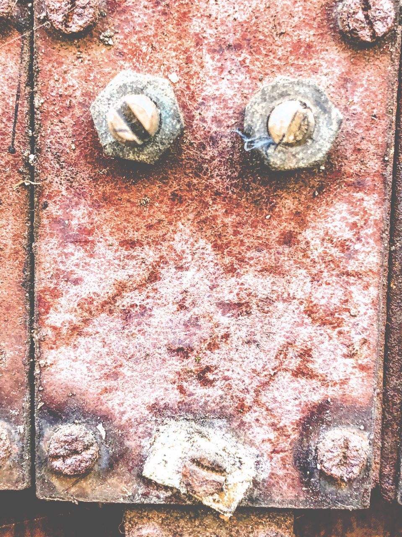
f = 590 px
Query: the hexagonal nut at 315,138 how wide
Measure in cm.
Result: 1.1 centimetres
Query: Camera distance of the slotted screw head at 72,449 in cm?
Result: 7.7 centimetres
